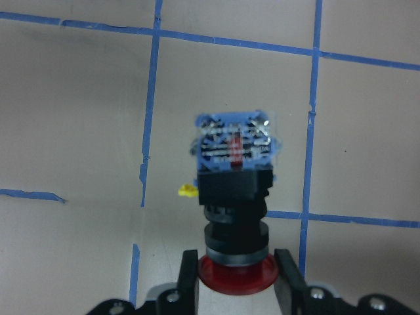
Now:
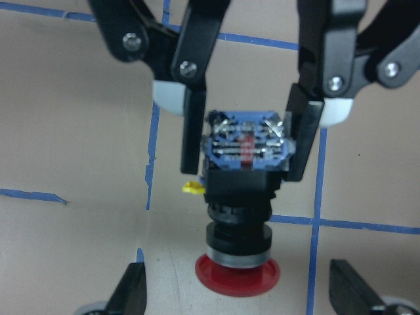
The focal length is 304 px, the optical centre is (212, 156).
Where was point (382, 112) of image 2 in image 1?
[366, 110]
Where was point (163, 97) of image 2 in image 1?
moved
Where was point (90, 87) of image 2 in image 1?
[86, 91]
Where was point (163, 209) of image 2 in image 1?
[157, 206]
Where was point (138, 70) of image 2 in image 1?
[131, 74]
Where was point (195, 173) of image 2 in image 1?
moved
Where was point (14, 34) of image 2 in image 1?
[13, 42]
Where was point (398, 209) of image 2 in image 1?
[384, 203]
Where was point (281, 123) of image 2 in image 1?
moved
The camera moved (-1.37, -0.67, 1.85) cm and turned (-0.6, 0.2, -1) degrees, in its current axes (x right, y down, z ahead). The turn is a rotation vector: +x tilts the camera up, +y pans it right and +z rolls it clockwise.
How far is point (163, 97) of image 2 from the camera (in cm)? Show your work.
Match in image 1: it moved, so can't triangulate
Depth ≈ 13.5 cm
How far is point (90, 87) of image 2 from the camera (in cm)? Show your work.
Match in image 1: (86, 91)
Lens distortion: small
With the camera's turn undone = (86, 91) rotated by (0.6, -0.2, 1) degrees = (86, 85)
Disparity in x = 86 - 90 = -4 px, too small to triangulate
Depth ≈ 40.5 cm
